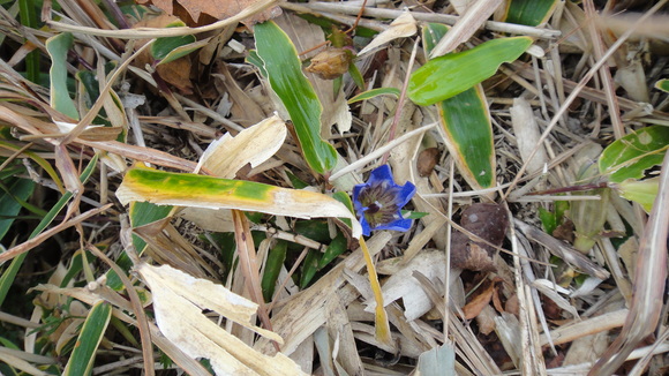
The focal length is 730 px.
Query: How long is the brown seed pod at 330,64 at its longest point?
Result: 22 mm
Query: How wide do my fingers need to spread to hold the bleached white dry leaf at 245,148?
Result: 15 mm
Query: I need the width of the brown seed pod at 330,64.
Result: 14 mm
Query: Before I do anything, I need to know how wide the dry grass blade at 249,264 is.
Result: 7 mm
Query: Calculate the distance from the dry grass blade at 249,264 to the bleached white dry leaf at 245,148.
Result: 48 mm
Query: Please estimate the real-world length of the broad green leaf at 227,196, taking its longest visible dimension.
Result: 92 mm
